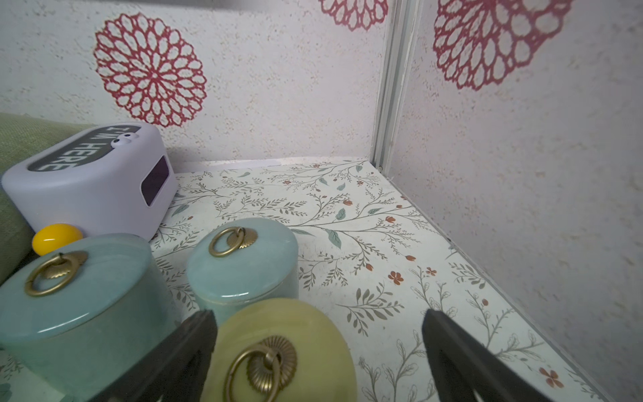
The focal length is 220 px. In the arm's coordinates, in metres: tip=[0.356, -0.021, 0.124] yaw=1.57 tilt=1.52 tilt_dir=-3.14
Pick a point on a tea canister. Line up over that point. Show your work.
Tea canister: at (242, 263)
Spot straight below the gripper: below the image
Offset right in the image ≈ -0.052 m
Offset up in the image ≈ 0.053 m
Image right, in the arm's axes = (cos(yaw), sin(yaw)) = (cos(1.57), sin(1.57)) = (0.001, 1.000)
Image up, in the arm's axes = (-sin(yaw), cos(yaw)) = (-1.000, 0.001)
Move = offset right × image right + offset up × image up = -0.052 × (0.001, 1.000) + 0.053 × (-1.000, 0.001) = (-0.053, -0.052) m
Goal = tip + move = (0.356, -0.021) + (-0.053, -0.052) = (0.303, -0.073) m
Length of the move = √((-0.053)² + (-0.052)²) = 0.074 m
Already lined up (within 0.02 m)? 0.074 ≥ 0.02, so no
